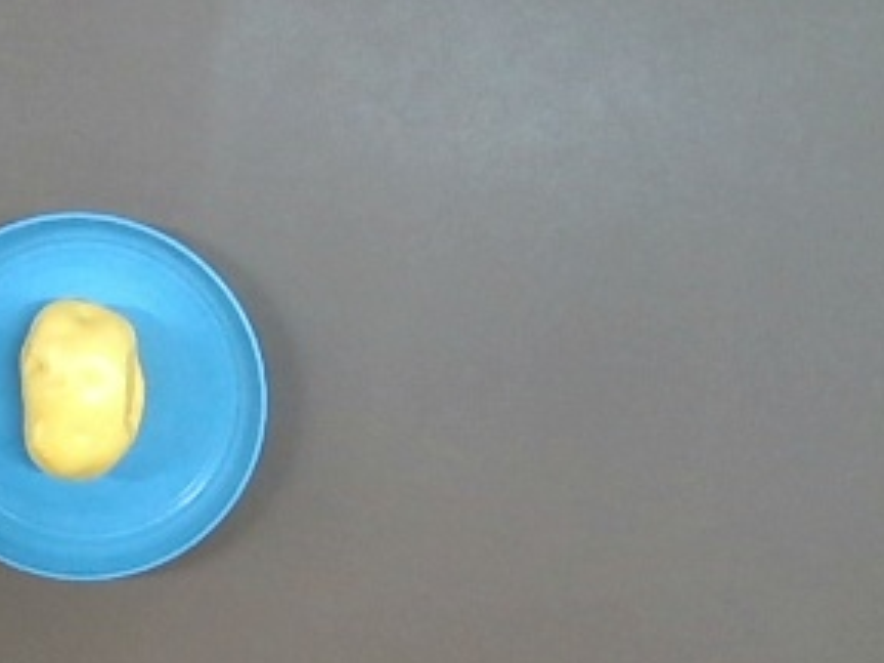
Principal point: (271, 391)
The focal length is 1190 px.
(1) How is the yellow potato positioned relative to the camera? Give its x, y, z in cm, where the axes are x right, y forward, z up.
Solution: (-9.4, 59.9, 0.3)
